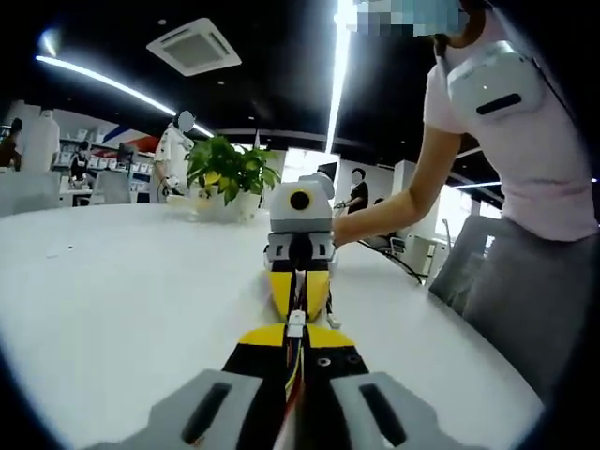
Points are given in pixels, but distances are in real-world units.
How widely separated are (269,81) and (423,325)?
367.9cm

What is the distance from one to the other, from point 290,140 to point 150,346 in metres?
5.924

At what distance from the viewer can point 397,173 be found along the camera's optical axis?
16.455ft

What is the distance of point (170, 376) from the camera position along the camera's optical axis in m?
0.073

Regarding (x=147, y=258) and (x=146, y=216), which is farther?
(x=146, y=216)

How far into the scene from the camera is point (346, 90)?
2610 millimetres

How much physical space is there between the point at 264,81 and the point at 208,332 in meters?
3.694

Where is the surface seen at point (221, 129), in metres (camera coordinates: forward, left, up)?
(4.875, 2.228, 2.985)

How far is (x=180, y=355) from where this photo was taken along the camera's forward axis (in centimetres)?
9.3

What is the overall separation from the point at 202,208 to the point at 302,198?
0.512 meters

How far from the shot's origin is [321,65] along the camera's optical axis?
2081mm

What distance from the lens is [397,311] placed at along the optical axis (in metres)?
0.208

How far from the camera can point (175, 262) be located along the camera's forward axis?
0.799ft

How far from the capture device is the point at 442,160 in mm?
276

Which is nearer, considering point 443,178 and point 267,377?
point 267,377

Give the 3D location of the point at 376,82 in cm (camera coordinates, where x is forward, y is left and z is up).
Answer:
(216.9, -118.1, 228.1)

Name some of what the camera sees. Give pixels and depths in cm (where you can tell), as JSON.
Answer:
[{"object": "potted plant", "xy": [231, 169], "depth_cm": 62.8}, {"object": "white table", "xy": [112, 281]}]

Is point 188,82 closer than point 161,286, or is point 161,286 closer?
point 161,286
